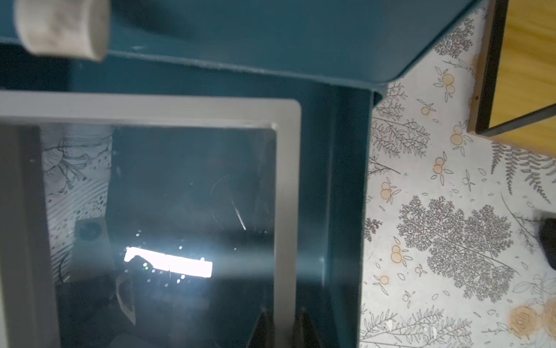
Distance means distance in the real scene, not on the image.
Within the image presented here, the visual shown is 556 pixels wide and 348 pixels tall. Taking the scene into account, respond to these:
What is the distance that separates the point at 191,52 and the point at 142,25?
0.052ft

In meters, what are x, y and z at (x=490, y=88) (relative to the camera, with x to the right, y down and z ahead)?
(0.217, -0.081, 0.247)

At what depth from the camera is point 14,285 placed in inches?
3.64

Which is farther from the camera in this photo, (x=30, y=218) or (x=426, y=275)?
(x=426, y=275)

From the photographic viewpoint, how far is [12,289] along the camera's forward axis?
92 millimetres

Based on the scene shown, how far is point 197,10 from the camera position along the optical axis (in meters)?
0.068

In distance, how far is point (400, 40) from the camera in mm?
71

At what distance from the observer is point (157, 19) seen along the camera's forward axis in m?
0.073

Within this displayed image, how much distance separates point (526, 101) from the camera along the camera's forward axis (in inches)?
9.85

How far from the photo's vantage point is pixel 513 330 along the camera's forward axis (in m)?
0.233

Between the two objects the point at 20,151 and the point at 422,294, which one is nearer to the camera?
the point at 20,151

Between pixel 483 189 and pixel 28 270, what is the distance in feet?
1.145

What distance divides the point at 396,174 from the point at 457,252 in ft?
0.314

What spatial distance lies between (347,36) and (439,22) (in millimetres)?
23

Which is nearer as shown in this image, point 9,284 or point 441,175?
point 9,284

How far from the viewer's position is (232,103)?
75 millimetres

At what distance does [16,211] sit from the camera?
94mm

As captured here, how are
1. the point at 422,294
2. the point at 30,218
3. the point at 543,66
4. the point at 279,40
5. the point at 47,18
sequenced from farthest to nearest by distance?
the point at 543,66 > the point at 422,294 > the point at 30,218 > the point at 279,40 > the point at 47,18

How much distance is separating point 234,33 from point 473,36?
0.313 m

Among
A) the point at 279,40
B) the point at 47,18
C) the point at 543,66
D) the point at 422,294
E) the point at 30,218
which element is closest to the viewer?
the point at 47,18

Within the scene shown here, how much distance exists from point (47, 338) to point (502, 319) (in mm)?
357

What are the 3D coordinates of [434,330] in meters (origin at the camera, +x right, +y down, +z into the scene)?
(0.156, 0.145, 0.231)

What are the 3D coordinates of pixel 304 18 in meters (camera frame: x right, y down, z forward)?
(0.007, -0.039, 0.067)
